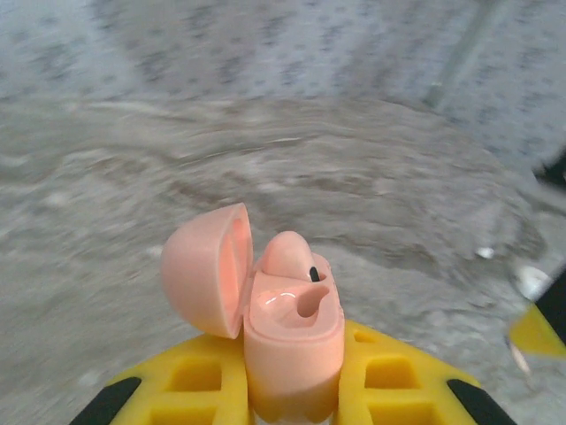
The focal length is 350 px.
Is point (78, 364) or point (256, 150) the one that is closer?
point (78, 364)

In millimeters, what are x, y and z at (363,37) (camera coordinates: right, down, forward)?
(139, -318, 626)

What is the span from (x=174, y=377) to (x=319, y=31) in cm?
60.7

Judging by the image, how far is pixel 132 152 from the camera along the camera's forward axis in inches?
15.33

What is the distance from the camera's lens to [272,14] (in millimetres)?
508

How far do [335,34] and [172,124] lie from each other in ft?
1.087

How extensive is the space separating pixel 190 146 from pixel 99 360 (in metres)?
0.267

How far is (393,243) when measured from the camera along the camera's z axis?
41.1 centimetres

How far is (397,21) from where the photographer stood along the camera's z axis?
0.640 m

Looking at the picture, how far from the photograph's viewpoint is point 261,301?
7.2cm

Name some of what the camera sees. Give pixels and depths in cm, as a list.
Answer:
- pink charging case [294, 332]: 6.2 cm
- pink earbud [287, 255]: 8.6 cm

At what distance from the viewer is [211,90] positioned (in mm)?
543

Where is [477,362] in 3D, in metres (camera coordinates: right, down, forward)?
(0.179, 0.140, 0.323)

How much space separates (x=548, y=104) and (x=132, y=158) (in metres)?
0.761

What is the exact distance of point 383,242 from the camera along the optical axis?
40.6 cm

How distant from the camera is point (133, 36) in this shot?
0.434m

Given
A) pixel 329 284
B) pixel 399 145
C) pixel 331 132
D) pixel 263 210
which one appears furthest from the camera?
pixel 399 145

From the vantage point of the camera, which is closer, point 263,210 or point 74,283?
point 74,283
